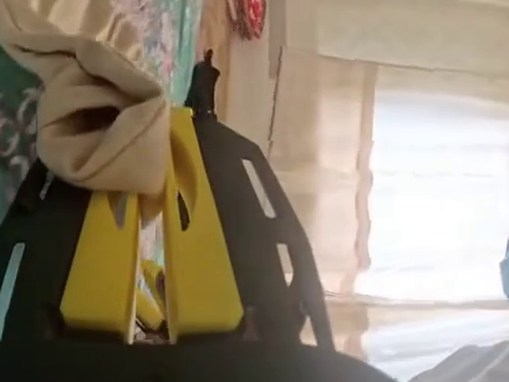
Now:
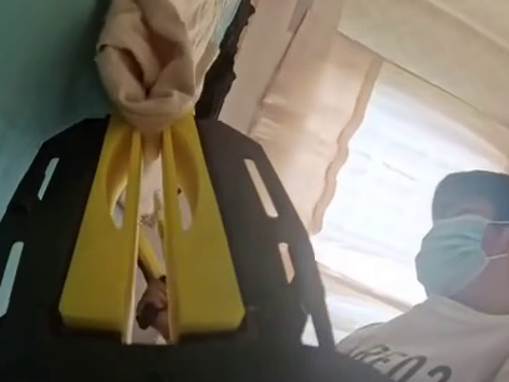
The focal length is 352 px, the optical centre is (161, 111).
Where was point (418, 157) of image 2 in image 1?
[442, 151]
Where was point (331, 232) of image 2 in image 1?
[382, 262]
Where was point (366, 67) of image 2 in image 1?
[361, 81]
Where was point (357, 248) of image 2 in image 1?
[412, 267]
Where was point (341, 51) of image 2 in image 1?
[331, 76]
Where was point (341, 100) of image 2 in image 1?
[346, 124]
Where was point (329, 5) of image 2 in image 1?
[302, 37]
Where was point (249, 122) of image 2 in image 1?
hidden
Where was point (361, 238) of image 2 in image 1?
[415, 255]
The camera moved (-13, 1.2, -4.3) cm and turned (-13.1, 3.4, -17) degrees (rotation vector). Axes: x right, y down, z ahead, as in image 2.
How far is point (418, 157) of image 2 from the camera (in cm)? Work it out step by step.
Match in image 1: (442, 151)
Lens distortion: too large to triangulate
Depth ≈ 171.3 cm
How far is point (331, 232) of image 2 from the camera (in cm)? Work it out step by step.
Match in image 1: (382, 262)
Lens distortion: too large to triangulate
Depth ≈ 171.0 cm
